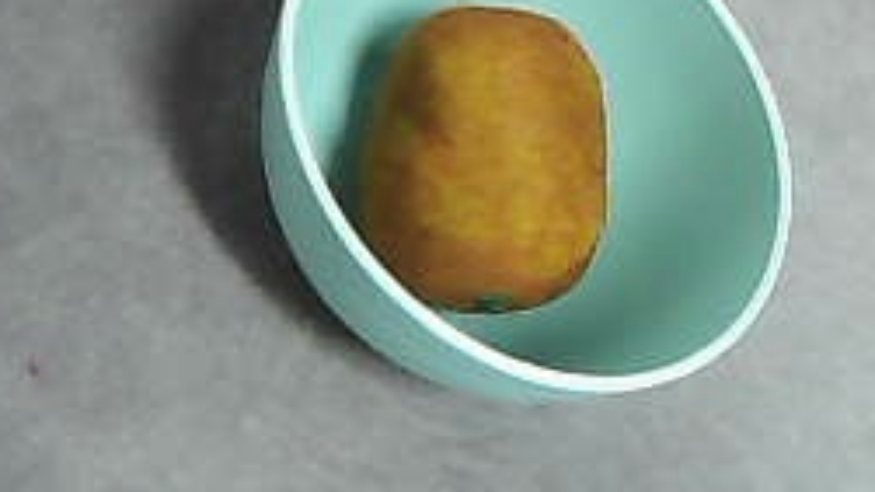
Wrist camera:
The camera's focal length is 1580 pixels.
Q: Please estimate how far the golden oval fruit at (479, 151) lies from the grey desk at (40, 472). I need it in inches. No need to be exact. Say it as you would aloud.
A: Four inches
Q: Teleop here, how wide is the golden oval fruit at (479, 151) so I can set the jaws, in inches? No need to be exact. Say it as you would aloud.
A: Two inches
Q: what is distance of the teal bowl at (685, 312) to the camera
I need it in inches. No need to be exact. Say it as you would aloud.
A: Fourteen inches
